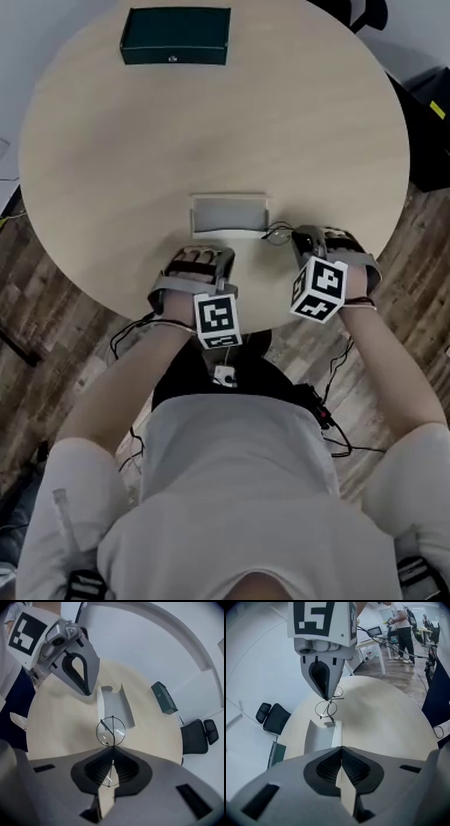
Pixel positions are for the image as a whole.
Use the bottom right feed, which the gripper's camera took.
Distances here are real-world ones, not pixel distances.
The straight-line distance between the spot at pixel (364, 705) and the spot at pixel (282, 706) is 134.0 centimetres.
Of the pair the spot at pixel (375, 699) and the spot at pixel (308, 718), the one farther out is the spot at pixel (308, 718).
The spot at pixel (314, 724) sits 20.2 centimetres from the camera.
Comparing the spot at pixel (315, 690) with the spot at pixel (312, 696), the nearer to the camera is the spot at pixel (315, 690).
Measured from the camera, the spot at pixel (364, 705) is 18.8 centimetres away.
